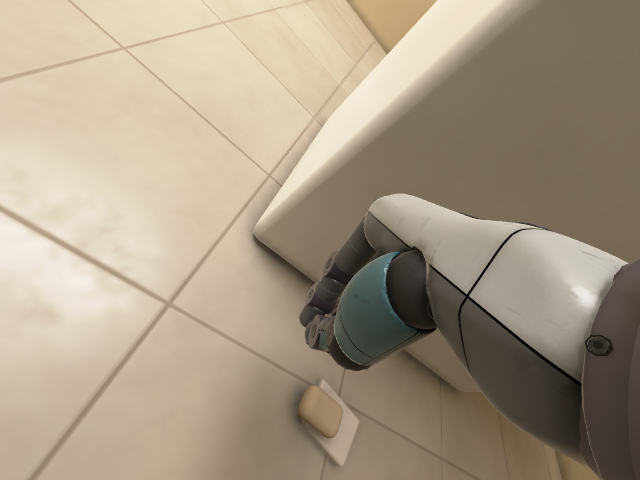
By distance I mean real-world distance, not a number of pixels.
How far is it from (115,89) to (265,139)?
0.825ft

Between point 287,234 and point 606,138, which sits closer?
point 606,138

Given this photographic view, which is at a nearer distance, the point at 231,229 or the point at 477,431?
the point at 231,229

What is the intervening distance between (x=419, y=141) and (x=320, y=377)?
37.0 cm

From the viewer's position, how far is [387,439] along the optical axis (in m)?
0.447

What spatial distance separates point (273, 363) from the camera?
370 mm

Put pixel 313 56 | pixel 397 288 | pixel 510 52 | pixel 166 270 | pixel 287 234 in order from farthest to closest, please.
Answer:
pixel 313 56, pixel 287 234, pixel 166 270, pixel 510 52, pixel 397 288

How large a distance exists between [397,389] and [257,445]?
0.306 metres

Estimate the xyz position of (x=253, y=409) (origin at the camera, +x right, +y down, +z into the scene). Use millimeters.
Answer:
(-86, 220, 330)

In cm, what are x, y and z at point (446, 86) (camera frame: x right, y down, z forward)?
(10.1, -12.2, 20.2)

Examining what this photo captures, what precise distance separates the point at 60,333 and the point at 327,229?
0.304 m

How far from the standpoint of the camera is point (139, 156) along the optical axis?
362 mm

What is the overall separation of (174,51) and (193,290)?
1.497ft

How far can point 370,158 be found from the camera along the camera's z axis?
26.4cm

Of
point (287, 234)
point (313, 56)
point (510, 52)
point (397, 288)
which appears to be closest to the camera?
point (397, 288)

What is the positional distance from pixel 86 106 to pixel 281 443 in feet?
1.709

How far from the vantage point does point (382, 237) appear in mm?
127

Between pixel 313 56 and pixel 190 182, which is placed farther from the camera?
pixel 313 56

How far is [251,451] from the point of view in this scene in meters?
0.311

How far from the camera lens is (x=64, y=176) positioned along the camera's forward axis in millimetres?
298

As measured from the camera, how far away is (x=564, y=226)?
0.255 m

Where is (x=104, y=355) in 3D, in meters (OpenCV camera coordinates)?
(-0.222, 0.119, 0.262)

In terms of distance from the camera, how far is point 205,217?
39.0 cm
